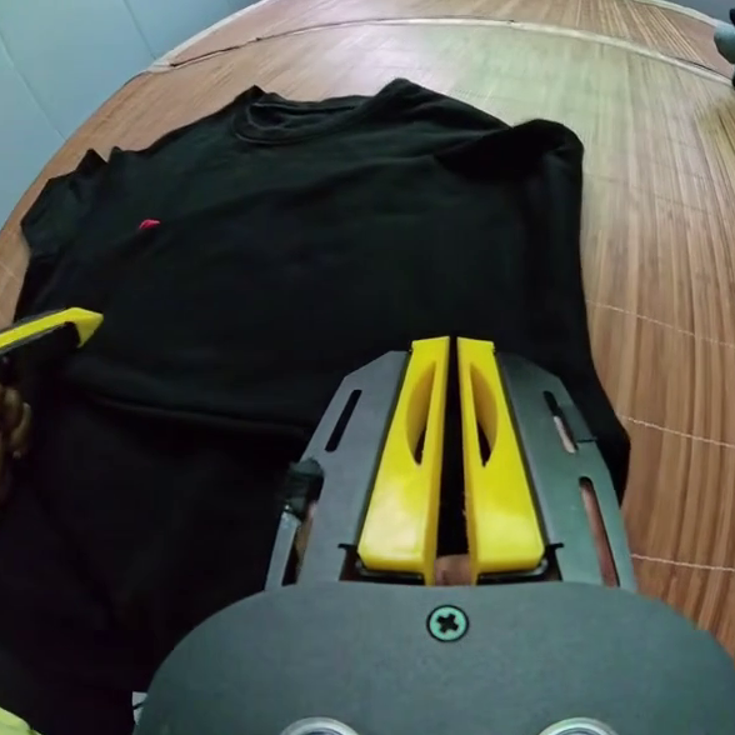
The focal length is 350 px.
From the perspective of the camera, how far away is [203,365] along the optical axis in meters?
0.35

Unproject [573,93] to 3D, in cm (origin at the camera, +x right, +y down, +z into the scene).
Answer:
(33.4, -49.2, 43.1)

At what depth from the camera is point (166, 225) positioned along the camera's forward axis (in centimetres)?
47.9

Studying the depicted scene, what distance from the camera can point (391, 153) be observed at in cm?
42.7

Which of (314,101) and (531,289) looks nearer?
(531,289)

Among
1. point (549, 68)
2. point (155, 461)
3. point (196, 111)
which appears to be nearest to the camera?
point (155, 461)

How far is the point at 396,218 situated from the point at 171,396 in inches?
11.99

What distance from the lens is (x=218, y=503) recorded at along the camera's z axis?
292mm

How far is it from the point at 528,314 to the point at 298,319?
0.22 meters

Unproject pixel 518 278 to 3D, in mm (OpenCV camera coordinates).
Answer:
(137, -84, 297)

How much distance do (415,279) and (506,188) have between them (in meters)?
0.16

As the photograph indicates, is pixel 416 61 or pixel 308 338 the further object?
pixel 416 61

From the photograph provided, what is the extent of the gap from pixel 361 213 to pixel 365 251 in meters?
0.06

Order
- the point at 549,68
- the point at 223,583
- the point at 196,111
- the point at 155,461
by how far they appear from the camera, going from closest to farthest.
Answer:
the point at 223,583 → the point at 155,461 → the point at 549,68 → the point at 196,111

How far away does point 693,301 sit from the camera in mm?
256

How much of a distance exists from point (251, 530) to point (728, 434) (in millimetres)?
435

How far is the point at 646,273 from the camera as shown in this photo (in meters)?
0.28

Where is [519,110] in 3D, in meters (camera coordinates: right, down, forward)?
(0.220, -0.413, 0.433)

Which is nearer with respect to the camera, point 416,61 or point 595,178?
point 595,178

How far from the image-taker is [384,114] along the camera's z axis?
46.4cm

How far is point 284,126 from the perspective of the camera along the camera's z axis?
0.53m

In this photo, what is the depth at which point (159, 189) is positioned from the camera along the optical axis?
1.816 feet

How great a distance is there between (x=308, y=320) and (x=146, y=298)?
0.839 feet
